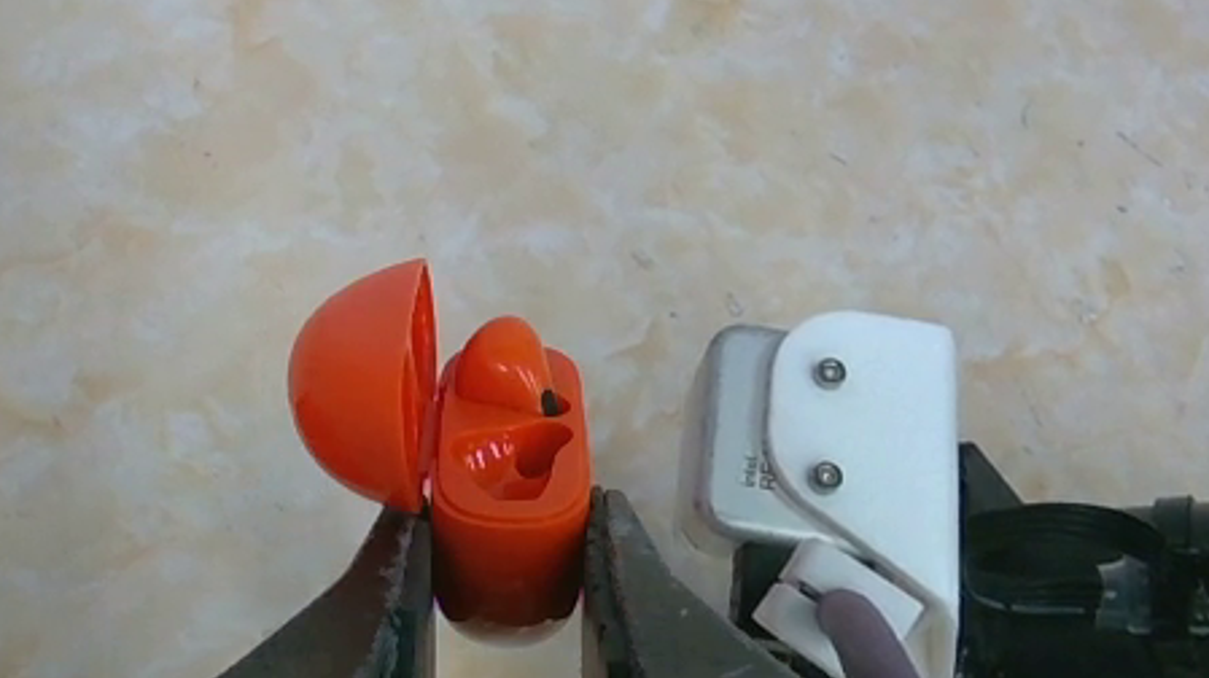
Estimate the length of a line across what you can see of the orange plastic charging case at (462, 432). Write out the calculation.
Physical size ~ 4.7 cm
Edges: (342, 288), (580, 574)
Apparent size = sqrt((580 - 342)**2 + (574 - 288)**2) = 372 px
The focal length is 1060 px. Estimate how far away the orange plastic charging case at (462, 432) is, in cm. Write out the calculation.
Depth = focal length * physical size / apparent size = 1060 * 4.7 / 372 = 13.4 cm
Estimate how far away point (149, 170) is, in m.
0.371
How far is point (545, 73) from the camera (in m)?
0.423
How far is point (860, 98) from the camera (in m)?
0.450
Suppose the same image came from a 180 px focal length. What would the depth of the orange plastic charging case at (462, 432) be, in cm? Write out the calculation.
Depth = focal length * physical size / apparent size = 180 * 4.7 / 372 = 2.3 cm
